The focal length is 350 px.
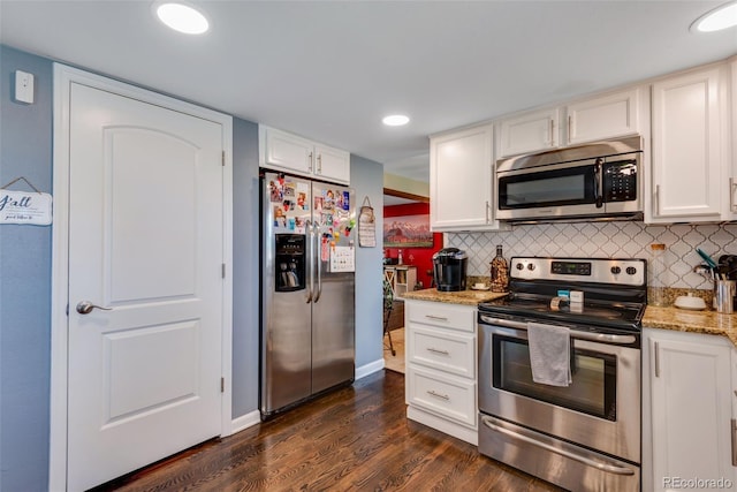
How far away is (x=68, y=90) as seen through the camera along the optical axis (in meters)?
1.75

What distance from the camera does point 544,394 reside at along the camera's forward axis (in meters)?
1.96

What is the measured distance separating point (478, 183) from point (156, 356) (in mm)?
2364

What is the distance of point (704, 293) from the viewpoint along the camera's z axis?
1990 mm

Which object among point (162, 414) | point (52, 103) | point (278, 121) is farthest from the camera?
point (278, 121)

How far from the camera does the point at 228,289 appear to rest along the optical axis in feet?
7.82

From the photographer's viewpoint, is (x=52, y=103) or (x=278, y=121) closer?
(x=52, y=103)

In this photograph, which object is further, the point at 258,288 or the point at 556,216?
the point at 258,288

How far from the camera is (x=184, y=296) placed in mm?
2172

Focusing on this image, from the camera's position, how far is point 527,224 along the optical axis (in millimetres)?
2627

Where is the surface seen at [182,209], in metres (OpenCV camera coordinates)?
(-1.13, -0.22, 2.15)

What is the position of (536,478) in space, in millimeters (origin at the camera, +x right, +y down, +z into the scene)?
(929, 1290, 1955)

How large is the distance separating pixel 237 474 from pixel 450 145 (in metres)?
2.55

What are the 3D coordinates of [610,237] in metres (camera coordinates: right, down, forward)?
(1.57, -0.05, 2.28)

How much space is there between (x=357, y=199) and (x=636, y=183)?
7.04 ft

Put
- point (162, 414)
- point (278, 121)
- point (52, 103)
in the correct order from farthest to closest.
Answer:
point (278, 121)
point (162, 414)
point (52, 103)

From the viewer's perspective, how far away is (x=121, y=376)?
6.31 feet

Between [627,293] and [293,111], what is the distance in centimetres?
239

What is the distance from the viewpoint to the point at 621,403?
173cm

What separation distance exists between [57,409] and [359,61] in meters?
2.25

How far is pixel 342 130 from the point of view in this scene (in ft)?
8.82

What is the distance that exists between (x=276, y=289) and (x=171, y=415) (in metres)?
0.99

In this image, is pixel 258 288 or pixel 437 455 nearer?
pixel 437 455
